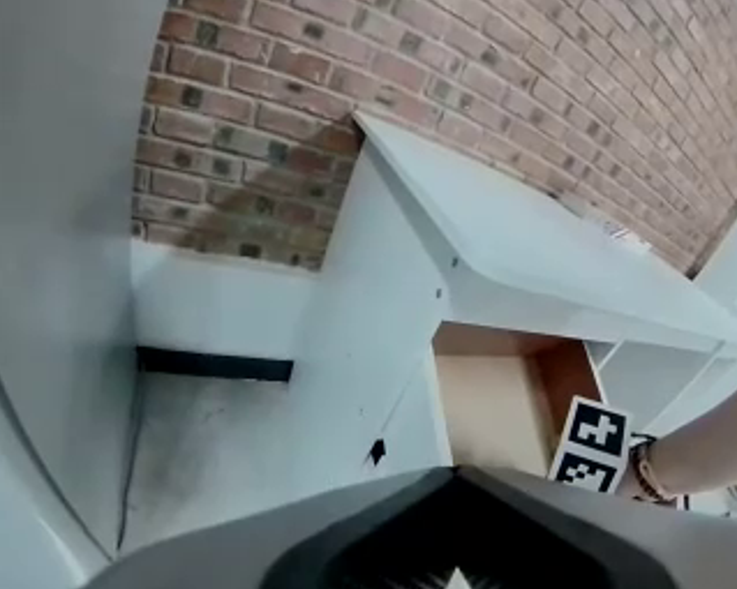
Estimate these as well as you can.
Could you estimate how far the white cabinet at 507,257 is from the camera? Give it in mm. 249 mm
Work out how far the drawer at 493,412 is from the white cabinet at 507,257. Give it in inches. 11.8 in
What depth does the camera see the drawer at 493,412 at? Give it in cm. 45.9 cm
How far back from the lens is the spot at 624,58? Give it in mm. 675 mm
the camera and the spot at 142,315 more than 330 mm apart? yes
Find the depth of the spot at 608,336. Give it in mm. 382 mm
